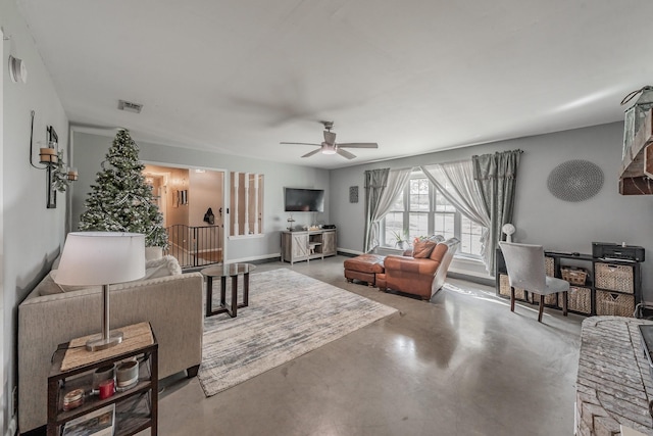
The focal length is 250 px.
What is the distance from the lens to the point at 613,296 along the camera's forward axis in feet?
9.98

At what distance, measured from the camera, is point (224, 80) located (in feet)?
7.84

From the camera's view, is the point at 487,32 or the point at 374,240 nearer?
the point at 487,32

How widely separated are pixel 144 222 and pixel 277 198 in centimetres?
310

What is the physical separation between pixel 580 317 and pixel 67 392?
16.3ft

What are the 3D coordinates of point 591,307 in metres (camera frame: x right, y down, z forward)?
(3.32, 1.13, 3.17)

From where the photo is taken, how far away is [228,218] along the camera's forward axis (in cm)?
558

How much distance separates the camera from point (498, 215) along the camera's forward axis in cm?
422

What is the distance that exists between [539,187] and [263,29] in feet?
14.4

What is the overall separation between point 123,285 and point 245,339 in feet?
4.28

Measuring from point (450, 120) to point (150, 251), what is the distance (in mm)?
4520

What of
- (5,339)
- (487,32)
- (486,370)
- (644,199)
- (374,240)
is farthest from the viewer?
(374,240)

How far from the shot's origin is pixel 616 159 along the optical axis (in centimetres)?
330

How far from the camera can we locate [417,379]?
204cm

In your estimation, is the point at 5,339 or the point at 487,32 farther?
the point at 487,32

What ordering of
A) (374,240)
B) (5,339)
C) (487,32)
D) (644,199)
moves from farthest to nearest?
1. (374,240)
2. (644,199)
3. (487,32)
4. (5,339)

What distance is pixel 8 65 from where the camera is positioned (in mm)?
1340

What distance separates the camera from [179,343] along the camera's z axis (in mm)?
1931

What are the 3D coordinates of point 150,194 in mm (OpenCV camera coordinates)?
(-2693, -359, 3863)

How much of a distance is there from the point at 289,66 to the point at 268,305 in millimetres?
2864

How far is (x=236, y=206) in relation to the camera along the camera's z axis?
568 cm

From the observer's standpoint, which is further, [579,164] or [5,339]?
[579,164]

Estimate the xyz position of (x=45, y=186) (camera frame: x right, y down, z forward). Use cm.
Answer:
(-247, -28, 222)
